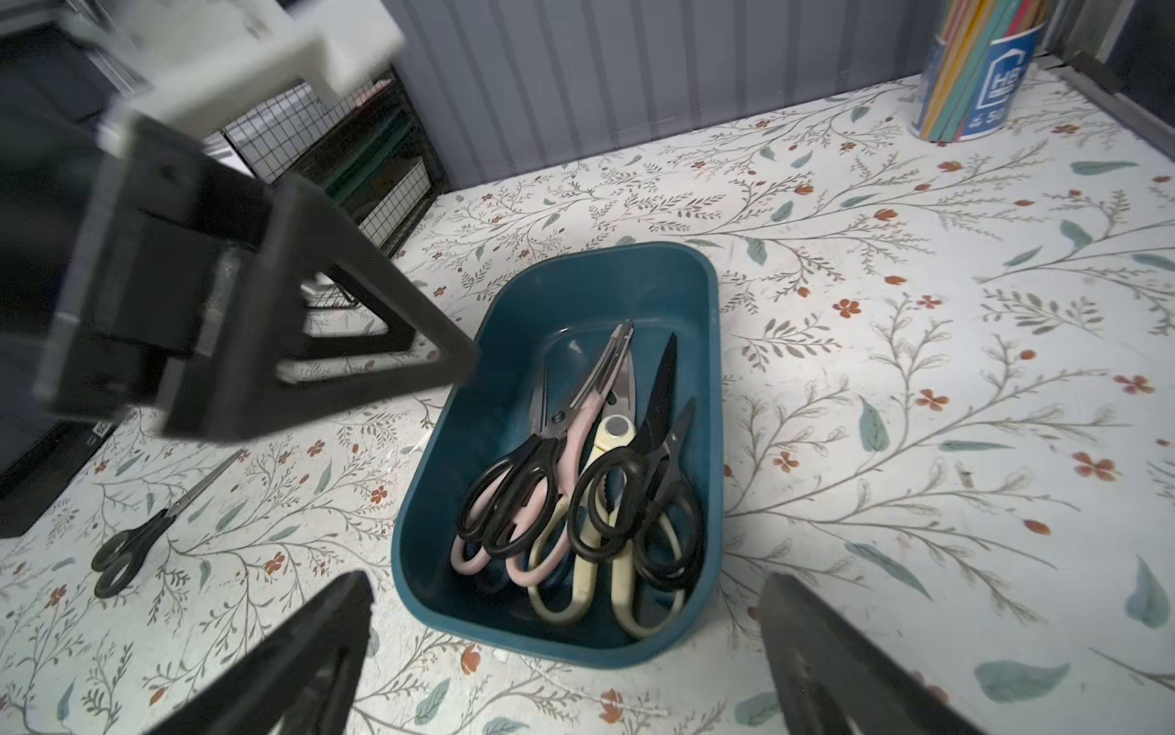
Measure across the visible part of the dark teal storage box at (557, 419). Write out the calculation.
Physical size ~ 25.2 cm
Endpoints: (557, 258), (557, 659)
Apparent size = 659 - 258 = 401 px
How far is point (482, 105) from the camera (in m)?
0.61
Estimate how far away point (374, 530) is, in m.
0.31
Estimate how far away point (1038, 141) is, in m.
0.34
